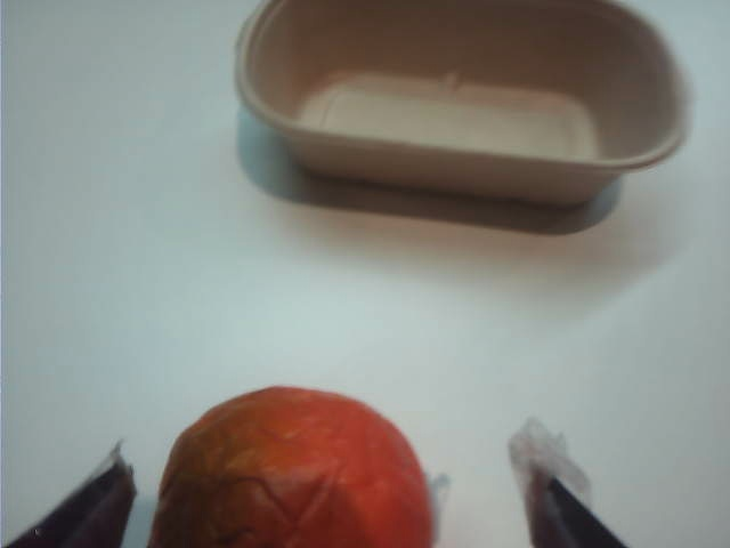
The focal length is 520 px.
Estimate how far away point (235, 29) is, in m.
0.305
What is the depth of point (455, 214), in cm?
24.3
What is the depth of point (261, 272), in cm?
22.6
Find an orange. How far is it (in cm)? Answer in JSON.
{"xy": [282, 467], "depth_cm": 12.1}
